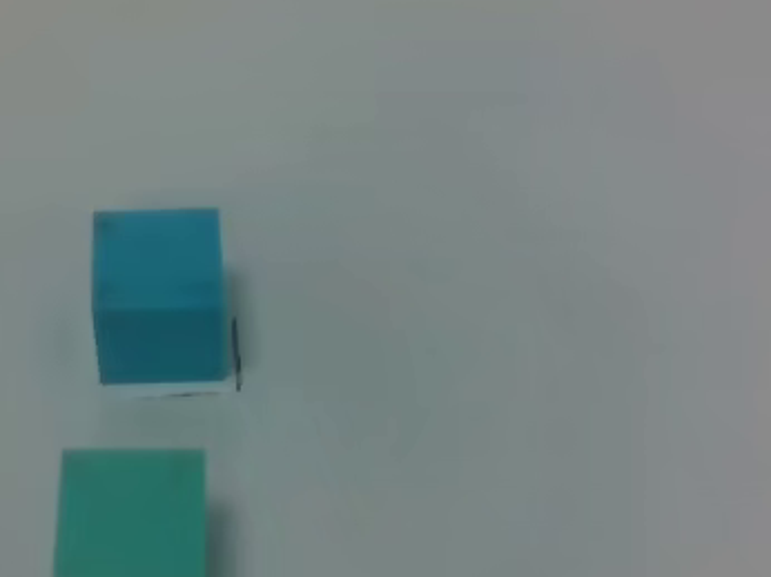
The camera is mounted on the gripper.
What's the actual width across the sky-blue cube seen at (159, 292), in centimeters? 4.1
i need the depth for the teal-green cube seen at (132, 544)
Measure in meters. 0.361
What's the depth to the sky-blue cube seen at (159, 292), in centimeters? 41.0
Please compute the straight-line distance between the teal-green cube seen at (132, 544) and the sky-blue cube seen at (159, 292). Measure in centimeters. 8.5
